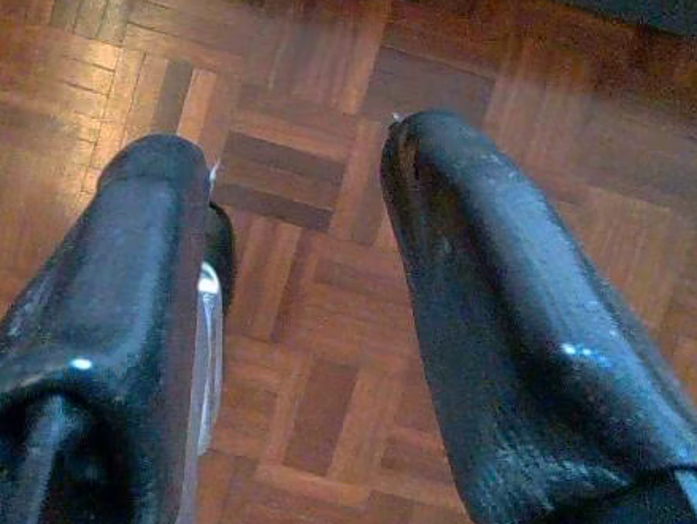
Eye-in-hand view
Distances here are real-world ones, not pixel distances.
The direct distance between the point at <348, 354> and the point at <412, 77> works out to 30.1 cm.
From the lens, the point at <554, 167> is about 69.8 cm away.
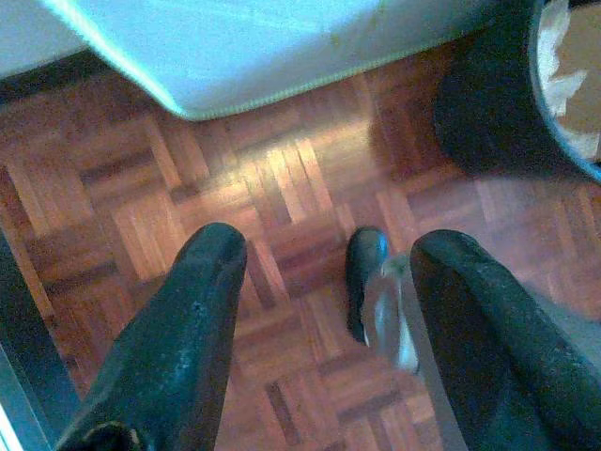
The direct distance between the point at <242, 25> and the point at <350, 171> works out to 34.7 cm.
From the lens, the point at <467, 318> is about 7.3 cm away.
